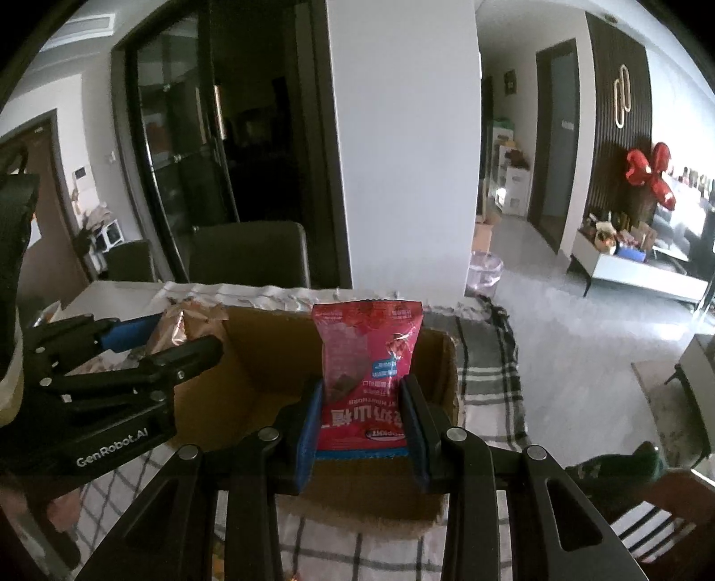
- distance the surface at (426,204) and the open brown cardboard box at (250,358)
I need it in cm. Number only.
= 105.2
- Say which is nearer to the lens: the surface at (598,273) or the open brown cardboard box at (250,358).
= open brown cardboard box at (250,358)
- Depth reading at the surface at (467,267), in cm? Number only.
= 127.5
